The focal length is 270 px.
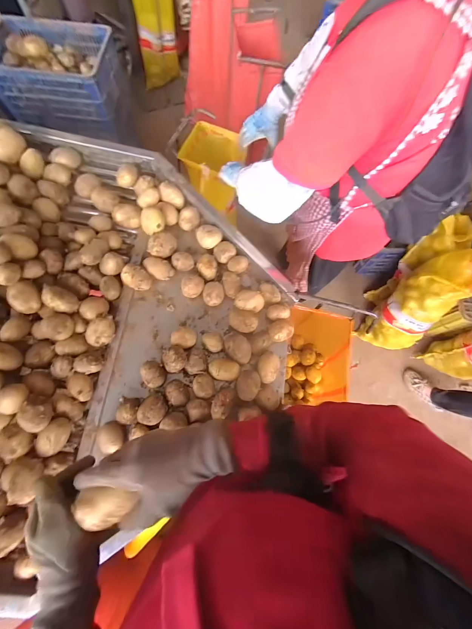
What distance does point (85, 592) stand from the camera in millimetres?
295

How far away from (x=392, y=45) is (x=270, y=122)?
1.827 ft

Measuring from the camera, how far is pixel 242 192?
0.66 meters

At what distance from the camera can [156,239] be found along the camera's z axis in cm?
66.1

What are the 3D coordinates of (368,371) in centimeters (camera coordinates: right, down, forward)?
(73.3, 31.5, 147.8)

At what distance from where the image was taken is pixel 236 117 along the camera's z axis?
5.019 feet

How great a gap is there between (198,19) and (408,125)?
63.04 inches

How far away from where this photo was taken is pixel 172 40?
5.789 feet

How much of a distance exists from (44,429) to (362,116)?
78.5 centimetres

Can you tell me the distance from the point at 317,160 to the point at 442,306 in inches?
37.96

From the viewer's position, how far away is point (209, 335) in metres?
0.64

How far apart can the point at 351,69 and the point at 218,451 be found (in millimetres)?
539

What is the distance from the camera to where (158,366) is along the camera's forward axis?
22.97 inches

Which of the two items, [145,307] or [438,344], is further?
[438,344]

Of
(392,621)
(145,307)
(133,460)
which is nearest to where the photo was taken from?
(392,621)

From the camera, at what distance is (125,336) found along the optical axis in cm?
63.7

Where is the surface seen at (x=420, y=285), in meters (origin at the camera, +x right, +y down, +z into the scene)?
(0.757, -0.120, 1.097)

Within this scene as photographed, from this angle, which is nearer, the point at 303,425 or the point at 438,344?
the point at 303,425

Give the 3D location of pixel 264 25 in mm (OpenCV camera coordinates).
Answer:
(119, -1212, 1117)

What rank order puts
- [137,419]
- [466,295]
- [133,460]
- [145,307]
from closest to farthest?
[133,460] → [137,419] → [145,307] → [466,295]

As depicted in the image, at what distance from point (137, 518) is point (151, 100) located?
256.0cm

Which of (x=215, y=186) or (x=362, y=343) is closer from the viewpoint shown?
(x=215, y=186)

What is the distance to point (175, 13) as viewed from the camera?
1.75 metres
